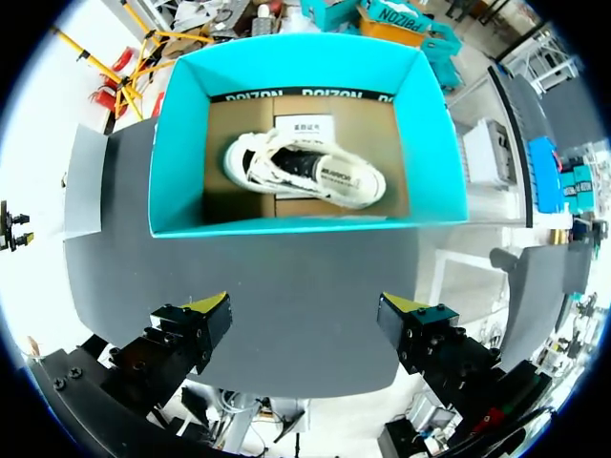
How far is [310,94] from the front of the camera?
336 millimetres

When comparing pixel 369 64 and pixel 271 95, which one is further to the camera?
pixel 271 95

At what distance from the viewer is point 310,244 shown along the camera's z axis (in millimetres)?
350

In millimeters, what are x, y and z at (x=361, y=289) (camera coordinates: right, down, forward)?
(101, 116, 353)

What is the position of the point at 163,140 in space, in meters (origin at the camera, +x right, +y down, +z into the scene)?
(-0.196, -0.119, 0.207)

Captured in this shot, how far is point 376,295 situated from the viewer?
1.160 ft

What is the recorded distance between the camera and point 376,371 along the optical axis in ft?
1.17

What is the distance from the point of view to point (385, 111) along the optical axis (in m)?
0.34

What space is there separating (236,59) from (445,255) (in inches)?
22.09

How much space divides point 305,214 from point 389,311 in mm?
265

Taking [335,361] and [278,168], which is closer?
[278,168]

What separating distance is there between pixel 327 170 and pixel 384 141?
0.15m

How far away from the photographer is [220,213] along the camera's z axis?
1.124 feet

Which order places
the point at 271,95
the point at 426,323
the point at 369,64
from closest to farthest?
the point at 426,323
the point at 369,64
the point at 271,95

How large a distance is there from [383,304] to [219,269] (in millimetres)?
320

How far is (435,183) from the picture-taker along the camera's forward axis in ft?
0.85

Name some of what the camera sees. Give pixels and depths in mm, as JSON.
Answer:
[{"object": "teal shoebox", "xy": [177, 143], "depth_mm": 242}]

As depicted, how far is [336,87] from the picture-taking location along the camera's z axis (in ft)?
1.03
